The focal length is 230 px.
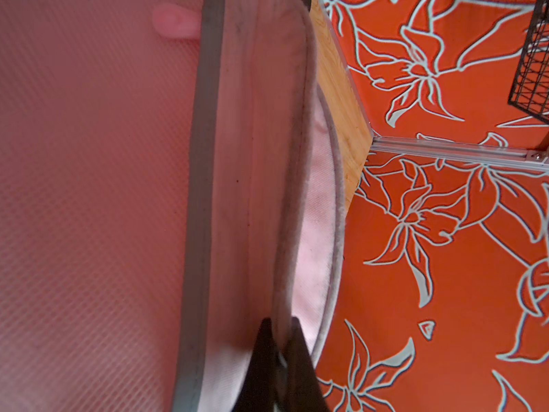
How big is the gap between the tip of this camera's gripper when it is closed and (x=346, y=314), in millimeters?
667

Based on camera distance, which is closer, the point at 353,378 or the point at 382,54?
the point at 382,54

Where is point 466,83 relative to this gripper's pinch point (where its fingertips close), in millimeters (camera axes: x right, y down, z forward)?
(375, -272, 341)

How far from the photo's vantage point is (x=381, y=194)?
0.71 m

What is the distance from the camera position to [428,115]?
1.841ft

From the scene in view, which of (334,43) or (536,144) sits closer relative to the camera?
(334,43)

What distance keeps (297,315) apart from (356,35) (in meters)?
0.51

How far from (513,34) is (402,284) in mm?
524

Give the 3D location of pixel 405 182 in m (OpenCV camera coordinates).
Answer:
(0.393, -0.066, 0.684)

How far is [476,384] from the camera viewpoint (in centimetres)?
49.6

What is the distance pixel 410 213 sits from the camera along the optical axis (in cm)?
65.5

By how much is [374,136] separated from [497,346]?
574 millimetres

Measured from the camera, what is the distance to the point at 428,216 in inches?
24.78

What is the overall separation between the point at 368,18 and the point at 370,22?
0.01 metres

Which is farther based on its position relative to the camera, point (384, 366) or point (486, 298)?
point (384, 366)

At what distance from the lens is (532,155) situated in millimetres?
521

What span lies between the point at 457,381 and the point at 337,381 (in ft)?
0.93

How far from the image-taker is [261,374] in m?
0.07

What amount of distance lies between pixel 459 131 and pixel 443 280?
352 mm

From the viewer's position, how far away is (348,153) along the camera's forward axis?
58.5cm

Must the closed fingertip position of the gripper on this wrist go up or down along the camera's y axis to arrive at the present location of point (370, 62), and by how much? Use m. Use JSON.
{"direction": "up", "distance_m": 0.336}

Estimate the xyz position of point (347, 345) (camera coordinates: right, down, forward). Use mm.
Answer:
(205, 365, 658)

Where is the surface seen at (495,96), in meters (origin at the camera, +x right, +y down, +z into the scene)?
(0.436, -0.202, 0.438)

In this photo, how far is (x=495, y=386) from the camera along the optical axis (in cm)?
48.1
